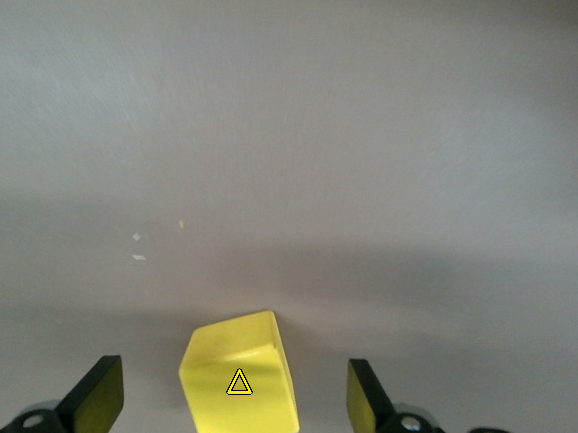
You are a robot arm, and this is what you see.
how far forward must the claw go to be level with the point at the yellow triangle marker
14 mm

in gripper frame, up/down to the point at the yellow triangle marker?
13 mm down

